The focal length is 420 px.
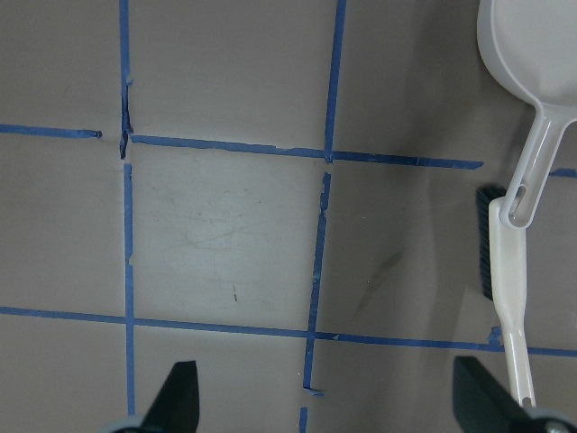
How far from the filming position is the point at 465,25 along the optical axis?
18.18 inches

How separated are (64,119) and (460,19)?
1.530ft

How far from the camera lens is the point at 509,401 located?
0.113 m

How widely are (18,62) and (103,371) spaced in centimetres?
40.4

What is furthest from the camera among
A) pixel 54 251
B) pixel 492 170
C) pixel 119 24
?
pixel 54 251

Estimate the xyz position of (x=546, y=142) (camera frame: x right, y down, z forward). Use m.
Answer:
(0.258, -0.077, 0.421)

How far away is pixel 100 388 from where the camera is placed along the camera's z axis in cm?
57.9

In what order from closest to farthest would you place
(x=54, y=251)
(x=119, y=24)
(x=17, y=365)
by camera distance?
(x=119, y=24)
(x=54, y=251)
(x=17, y=365)

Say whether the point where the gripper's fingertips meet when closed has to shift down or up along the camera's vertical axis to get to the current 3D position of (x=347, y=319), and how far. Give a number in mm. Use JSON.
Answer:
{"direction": "down", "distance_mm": 76}

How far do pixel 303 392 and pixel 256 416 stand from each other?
76 mm

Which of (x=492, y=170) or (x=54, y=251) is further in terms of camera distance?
(x=54, y=251)

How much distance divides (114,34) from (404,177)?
1.219ft

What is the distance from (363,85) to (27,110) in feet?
1.293

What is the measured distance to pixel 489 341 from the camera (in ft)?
1.814

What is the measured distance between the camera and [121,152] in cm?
50.1

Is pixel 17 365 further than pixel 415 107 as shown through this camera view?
Yes

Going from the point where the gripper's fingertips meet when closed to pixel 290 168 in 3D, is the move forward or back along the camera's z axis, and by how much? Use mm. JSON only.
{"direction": "forward", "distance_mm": 342}

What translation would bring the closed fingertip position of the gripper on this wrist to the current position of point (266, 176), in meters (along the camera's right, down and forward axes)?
(-0.042, -0.108, 0.345)

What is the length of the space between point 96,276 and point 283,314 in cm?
24.6

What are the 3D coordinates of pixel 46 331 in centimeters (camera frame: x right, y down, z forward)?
(-32.8, 15.2, 56.0)

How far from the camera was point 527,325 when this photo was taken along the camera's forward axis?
54.7 centimetres

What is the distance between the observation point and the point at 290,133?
19.38 inches

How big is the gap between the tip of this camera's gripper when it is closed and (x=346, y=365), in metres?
0.434

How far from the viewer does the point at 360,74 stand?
1.559ft

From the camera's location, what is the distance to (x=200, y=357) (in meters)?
0.566

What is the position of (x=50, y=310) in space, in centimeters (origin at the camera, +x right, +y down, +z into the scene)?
(-31.8, 12.3, 55.3)

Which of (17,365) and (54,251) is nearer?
(54,251)
